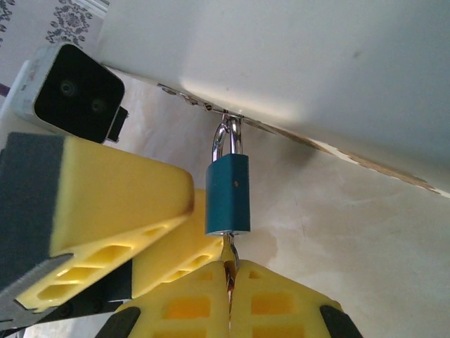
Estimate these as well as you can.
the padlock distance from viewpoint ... 89 mm
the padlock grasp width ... 14 mm
